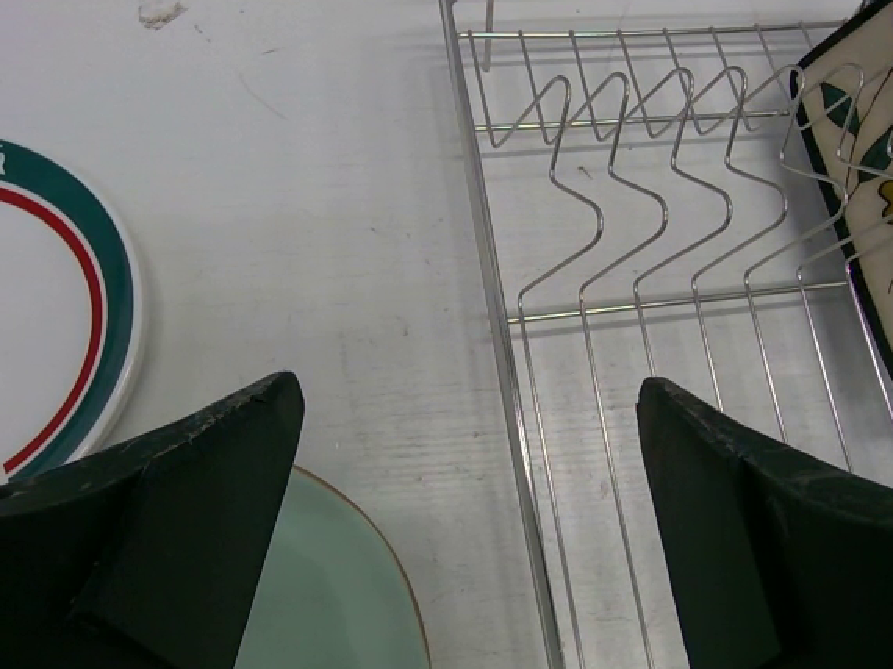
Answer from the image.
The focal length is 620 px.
Seen in this image, does the white teal-rimmed plate at column 71, row 305 lie right or left of the gripper?
left
Would the fingertips undershoot the level of the white teal-rimmed plate at column 71, row 305 were the gripper moved 2 inches forward along its axis?
yes
